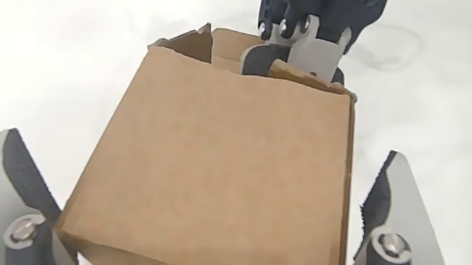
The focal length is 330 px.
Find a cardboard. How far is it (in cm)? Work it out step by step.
Position in the image: (211, 192)
Edges: (102, 135), (347, 207)
Size in pixels = √((347 - 102)² + (207 - 135)²) = 255 px
True size ≈ 8.2 cm
Depth = focal length · true size / size in pixels = 330 · 8.2 / 255 = 10.6 cm
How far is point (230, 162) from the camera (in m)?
0.106
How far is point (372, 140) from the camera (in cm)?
21.2
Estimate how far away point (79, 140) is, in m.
0.201
